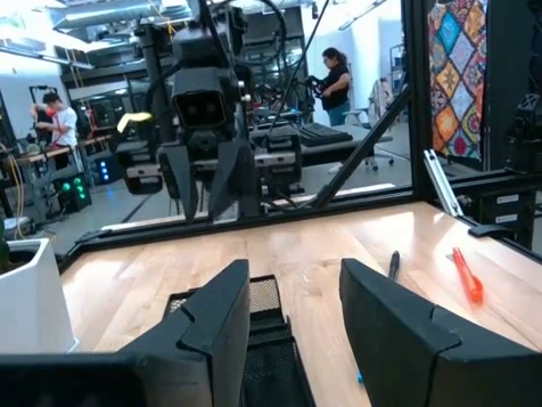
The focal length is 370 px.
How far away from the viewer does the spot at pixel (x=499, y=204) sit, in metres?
About 0.79 m.

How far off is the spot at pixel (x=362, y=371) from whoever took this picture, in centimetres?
Its depth is about 9 cm.

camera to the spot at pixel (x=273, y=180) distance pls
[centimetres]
38 cm from the camera.

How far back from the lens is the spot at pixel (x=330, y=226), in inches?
Depth: 28 in.

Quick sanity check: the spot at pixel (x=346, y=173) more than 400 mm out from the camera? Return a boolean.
true

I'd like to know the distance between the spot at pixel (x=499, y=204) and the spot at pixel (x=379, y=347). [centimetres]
Just about 84 cm.

